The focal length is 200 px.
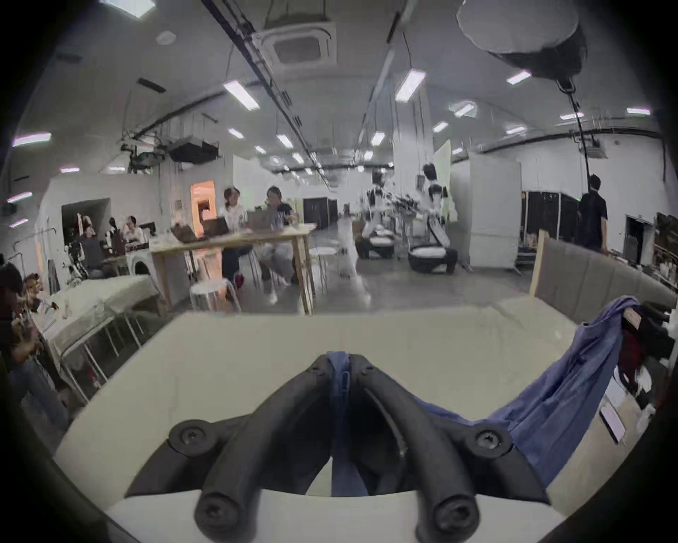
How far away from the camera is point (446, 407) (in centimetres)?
37.4

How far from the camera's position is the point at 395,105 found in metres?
4.303

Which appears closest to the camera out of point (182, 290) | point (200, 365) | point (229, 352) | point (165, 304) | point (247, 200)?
point (200, 365)

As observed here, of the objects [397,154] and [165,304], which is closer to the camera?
[165,304]

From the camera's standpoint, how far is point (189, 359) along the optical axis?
541 mm

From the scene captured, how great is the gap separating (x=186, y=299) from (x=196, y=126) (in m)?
6.926

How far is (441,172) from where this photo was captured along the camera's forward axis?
304.4 cm

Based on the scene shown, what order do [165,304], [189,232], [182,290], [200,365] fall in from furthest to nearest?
[182,290] > [189,232] > [165,304] > [200,365]

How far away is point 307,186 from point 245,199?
8.360 feet

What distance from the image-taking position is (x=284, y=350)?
0.632 meters

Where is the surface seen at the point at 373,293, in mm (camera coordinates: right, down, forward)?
(369, 238, 2197)

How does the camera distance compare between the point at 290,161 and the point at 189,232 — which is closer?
the point at 189,232

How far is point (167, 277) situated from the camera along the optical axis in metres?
1.702

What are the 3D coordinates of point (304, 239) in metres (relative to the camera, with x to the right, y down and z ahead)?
(-0.371, -0.351, 2.102)

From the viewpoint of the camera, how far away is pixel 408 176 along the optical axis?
498.7 centimetres

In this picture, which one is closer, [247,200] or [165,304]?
[165,304]

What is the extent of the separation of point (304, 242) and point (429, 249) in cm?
173.0

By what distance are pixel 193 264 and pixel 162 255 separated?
58.4cm

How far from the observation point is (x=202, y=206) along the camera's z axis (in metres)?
5.871

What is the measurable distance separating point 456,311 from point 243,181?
7299 mm

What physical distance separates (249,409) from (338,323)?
1.541 feet

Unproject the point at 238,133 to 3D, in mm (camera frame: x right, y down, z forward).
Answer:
(-3999, -5492, 6058)

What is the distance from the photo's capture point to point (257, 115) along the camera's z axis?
532.1cm
